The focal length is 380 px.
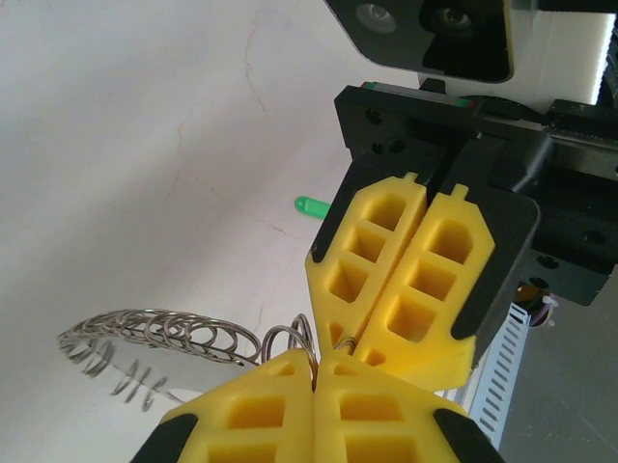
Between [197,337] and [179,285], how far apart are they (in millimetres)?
48

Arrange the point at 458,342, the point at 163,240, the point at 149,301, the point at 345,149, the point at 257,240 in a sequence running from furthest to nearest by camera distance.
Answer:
the point at 345,149 > the point at 257,240 > the point at 163,240 > the point at 149,301 > the point at 458,342

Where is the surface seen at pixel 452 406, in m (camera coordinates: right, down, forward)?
(0.025, 0.031, 0.066)

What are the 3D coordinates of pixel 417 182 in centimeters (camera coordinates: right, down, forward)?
(3.2, -1.4, 11.1)

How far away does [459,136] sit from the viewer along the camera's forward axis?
4.42 inches

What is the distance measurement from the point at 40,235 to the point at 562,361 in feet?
1.78

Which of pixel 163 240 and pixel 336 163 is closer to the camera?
pixel 163 240

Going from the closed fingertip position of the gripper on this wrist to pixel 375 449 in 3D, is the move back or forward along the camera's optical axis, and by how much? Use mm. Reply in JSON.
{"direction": "back", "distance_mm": 35}

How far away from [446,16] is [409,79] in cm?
53.3

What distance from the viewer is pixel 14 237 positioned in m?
0.29

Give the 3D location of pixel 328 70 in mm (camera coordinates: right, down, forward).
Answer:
(26, -216, 510)

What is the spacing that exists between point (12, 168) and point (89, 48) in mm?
159

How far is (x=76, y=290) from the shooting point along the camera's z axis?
29.0 centimetres

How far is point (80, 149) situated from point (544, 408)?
527 millimetres

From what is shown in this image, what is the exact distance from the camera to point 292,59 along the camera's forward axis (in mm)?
494

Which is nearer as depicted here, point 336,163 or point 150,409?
point 150,409

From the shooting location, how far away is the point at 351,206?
4.58 inches

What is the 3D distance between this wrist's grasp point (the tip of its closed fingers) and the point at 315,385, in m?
0.02

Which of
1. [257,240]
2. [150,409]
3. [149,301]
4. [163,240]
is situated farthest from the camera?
[257,240]

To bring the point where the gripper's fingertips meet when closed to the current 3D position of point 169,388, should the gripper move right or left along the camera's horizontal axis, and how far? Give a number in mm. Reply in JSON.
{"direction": "left", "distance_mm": 106}

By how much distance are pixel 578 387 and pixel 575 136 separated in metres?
0.44

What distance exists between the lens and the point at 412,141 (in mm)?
119

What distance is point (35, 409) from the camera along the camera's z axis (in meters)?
0.25

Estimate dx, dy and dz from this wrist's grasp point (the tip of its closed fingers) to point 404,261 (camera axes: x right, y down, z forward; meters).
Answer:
(0.024, -0.026, 0.011)

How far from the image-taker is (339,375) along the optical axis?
0.08 m

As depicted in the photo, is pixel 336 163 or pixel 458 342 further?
pixel 336 163

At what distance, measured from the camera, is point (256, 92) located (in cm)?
44.6
